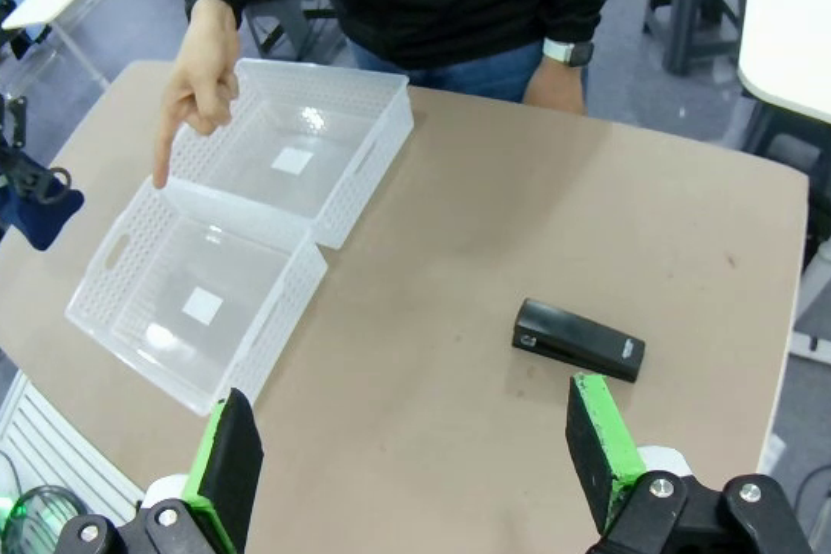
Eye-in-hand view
Please tell me how long the boxy black stapler is.
Answer: Approximately 11.3 cm.
Which is nearer to the camera, would you say: the small white label or the boxy black stapler?
Answer: That's the boxy black stapler.
